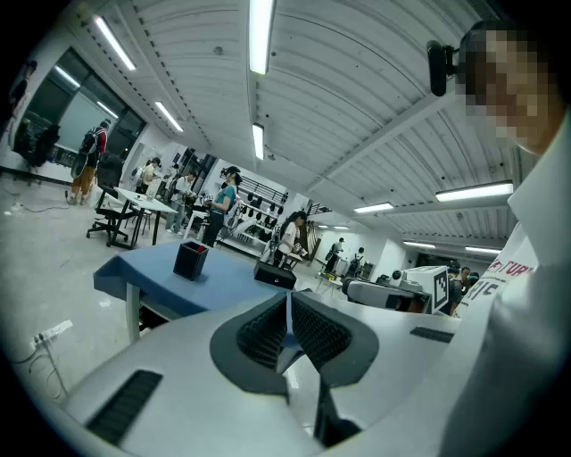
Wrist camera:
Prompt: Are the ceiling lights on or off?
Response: On

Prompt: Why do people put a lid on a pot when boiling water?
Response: It traps heat and steam, so the water boils sooner.

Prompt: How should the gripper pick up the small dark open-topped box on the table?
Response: Grip it gently by opposite sides and keep it level so nothing inside spills.

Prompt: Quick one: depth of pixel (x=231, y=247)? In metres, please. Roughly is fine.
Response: around 3.7 meters

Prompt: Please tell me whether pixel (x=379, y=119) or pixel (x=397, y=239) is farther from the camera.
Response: pixel (x=397, y=239)

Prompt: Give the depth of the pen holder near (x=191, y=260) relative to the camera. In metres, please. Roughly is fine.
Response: around 0.4 meters

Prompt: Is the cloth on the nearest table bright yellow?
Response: No, it's blue.

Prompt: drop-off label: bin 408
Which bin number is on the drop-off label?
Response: The label says bin 408.

